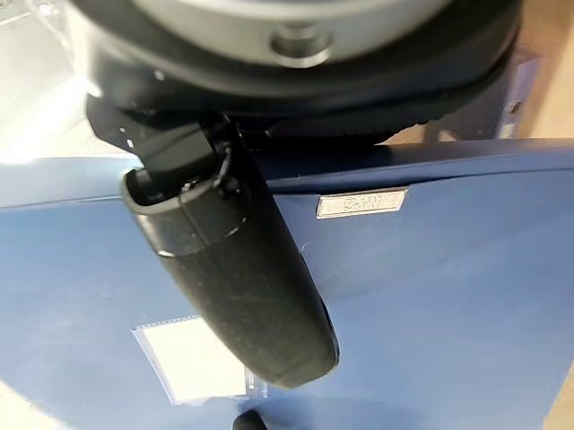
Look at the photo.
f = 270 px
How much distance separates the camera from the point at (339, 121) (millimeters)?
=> Its depth is about 62 millimeters.
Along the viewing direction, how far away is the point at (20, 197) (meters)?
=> The camera is 0.100 meters from the point at (20, 197).
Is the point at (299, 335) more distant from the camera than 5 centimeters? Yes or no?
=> Yes
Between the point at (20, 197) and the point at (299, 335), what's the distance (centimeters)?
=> Best guess: 11.1 centimeters.
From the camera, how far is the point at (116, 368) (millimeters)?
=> Approximately 142 millimeters.
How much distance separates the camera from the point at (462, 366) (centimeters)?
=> Depth: 16.0 centimeters.
